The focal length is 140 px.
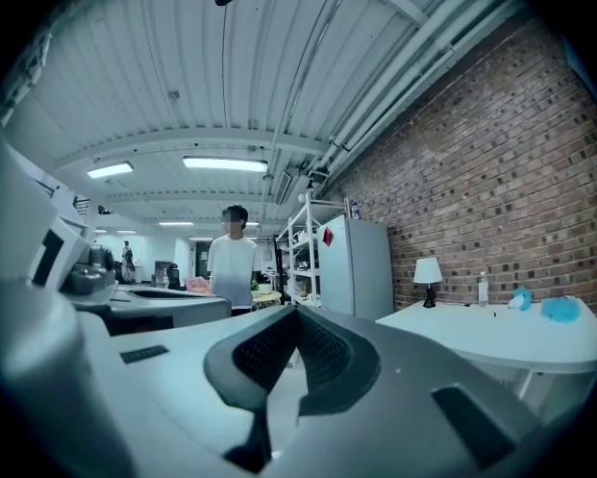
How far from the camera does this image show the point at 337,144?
58.86 inches

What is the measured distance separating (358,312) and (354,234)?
0.636 m

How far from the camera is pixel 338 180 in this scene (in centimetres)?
220.9

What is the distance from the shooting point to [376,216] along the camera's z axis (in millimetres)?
1502

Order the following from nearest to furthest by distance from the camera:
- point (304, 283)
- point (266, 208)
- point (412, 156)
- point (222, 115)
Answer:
point (412, 156)
point (222, 115)
point (304, 283)
point (266, 208)

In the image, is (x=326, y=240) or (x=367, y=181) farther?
(x=367, y=181)

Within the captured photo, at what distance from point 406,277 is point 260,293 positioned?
5.614ft

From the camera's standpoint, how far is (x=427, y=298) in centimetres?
81.3

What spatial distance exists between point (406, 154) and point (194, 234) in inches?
217.99

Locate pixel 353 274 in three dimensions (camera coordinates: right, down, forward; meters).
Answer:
(0.431, 0.281, 1.084)

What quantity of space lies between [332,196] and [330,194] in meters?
0.081

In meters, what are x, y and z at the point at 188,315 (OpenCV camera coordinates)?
(-0.076, 0.054, 0.080)

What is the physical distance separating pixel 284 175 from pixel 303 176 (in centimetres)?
34.6

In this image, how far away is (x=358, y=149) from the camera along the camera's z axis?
1686 millimetres

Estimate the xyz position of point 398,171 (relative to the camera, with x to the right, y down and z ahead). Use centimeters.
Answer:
(97.9, -65.5, 117.3)

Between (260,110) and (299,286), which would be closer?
(260,110)

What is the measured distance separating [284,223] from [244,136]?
3.206 m

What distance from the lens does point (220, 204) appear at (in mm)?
3620

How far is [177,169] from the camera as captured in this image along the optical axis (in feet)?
6.895

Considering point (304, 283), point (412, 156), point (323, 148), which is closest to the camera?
point (412, 156)

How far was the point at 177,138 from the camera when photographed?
49.75 inches

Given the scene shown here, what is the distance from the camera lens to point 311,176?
224.1 cm

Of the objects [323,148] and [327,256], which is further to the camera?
[323,148]
